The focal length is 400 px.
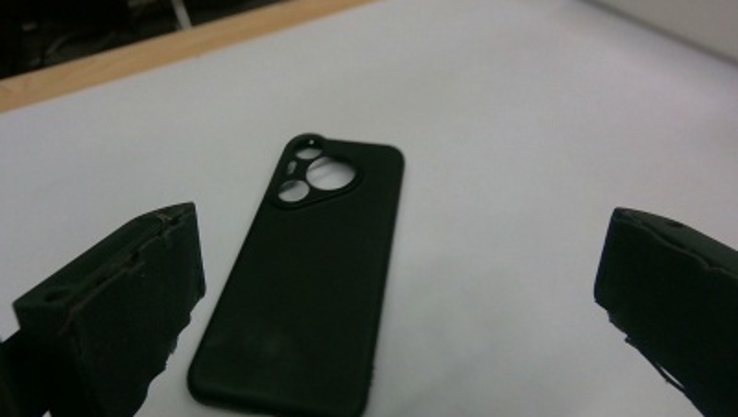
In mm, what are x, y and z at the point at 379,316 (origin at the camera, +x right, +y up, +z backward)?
(5, -50, -188)

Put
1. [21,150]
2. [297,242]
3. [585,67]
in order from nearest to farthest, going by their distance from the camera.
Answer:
[297,242] < [21,150] < [585,67]

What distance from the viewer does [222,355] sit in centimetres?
17.1

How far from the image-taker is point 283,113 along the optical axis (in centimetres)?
29.2

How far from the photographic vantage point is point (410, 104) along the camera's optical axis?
11.80 inches

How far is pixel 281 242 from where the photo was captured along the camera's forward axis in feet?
0.681

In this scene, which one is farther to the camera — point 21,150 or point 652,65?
point 652,65

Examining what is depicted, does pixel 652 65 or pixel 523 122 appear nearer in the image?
pixel 523 122

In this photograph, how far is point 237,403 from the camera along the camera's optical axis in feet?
0.531

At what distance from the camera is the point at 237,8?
1.787m

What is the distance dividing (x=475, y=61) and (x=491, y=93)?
0.146ft

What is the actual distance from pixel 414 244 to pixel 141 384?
16.4cm

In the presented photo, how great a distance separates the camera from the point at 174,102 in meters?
0.301

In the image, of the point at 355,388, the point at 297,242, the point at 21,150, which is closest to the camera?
the point at 355,388

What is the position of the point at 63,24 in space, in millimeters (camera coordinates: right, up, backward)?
(-1193, 718, -1526)

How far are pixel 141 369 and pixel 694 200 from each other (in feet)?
0.955

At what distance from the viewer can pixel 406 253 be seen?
8.48 inches

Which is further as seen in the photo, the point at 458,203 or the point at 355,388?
the point at 458,203

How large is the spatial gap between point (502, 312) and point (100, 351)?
173 mm

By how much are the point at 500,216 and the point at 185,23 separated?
1646 millimetres

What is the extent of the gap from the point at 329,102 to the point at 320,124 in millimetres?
27

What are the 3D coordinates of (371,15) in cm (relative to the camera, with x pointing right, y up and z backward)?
(0.3, 18.9, -39.0)

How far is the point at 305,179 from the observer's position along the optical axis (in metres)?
0.235
